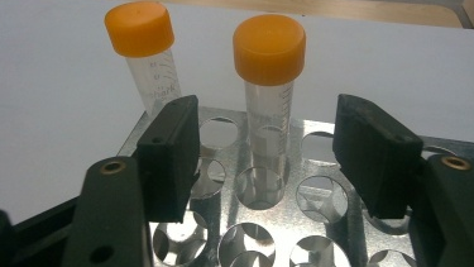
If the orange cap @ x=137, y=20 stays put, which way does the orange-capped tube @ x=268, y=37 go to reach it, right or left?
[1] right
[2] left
[2]
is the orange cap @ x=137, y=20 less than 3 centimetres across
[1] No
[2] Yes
[2]
